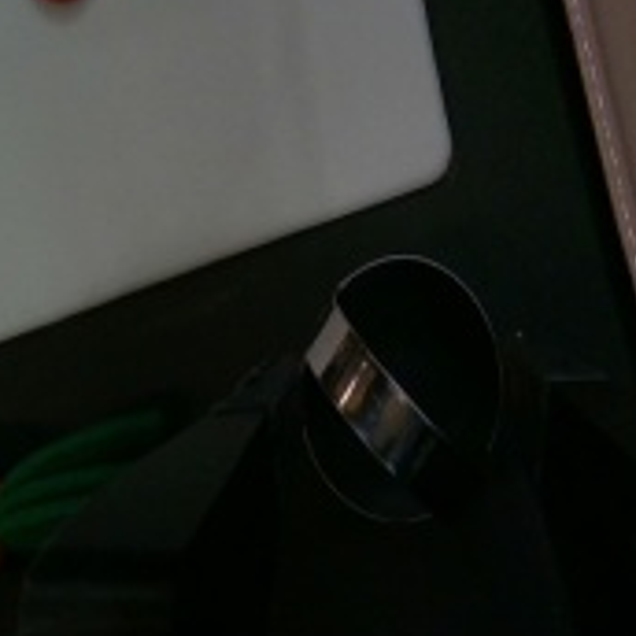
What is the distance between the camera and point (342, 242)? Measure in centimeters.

Close to 17.9 cm.

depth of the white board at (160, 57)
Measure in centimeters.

About 18.1 cm.

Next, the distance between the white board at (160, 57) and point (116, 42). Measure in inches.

approx 0.6 in

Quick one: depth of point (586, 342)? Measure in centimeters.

That's 17.2 cm.

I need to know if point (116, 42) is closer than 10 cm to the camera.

nope

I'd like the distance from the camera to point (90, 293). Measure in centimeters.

Roughly 18.5 cm from the viewpoint.

